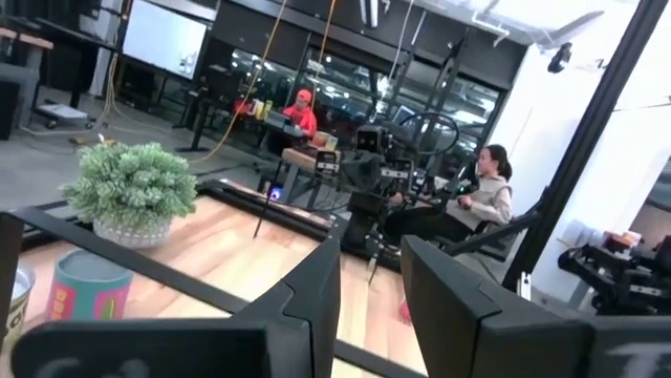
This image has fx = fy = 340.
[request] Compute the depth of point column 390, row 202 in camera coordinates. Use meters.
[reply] 0.74 m
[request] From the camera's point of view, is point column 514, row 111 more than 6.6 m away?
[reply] no
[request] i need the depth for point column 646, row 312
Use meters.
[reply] 0.68 m
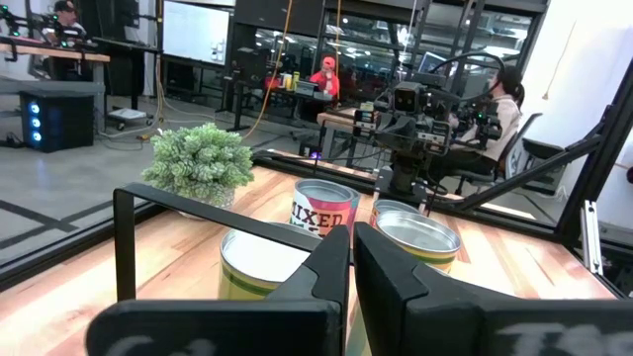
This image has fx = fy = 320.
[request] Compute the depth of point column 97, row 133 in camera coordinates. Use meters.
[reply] 3.60 m
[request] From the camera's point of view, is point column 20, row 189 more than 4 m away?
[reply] no
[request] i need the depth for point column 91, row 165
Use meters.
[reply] 2.90 m
